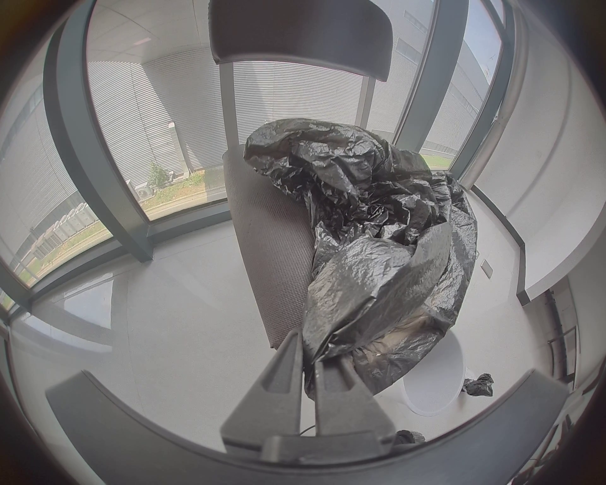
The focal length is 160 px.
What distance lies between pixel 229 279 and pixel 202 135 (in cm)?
54.6

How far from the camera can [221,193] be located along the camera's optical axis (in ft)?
2.258

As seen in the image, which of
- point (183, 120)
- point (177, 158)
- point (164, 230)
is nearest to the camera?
point (183, 120)

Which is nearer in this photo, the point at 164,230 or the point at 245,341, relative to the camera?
the point at 245,341

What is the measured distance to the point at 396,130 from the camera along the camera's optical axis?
81.4 cm

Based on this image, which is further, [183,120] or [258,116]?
[258,116]

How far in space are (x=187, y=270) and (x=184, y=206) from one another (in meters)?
0.298

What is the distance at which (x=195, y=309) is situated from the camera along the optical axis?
488 mm

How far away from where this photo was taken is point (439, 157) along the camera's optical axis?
124.4cm

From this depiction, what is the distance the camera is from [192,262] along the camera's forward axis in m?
0.591

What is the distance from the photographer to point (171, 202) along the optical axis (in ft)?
1.939

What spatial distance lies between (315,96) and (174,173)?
0.644 m

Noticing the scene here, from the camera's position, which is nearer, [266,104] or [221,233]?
[266,104]

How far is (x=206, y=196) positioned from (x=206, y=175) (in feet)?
0.358

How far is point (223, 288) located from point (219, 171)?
1.558ft

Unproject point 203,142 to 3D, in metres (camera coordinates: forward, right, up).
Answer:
(0.489, -0.372, 0.376)

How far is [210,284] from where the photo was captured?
55.2 cm

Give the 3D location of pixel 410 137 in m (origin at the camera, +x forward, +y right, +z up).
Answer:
(0.761, 0.645, 0.639)

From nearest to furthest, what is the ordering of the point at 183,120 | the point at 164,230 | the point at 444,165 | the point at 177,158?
the point at 183,120
the point at 177,158
the point at 164,230
the point at 444,165

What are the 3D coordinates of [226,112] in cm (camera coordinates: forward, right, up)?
(44.8, -27.0, 46.2)

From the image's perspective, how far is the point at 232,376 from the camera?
15.21 inches

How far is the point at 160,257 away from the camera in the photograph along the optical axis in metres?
0.577

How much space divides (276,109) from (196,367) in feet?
3.088
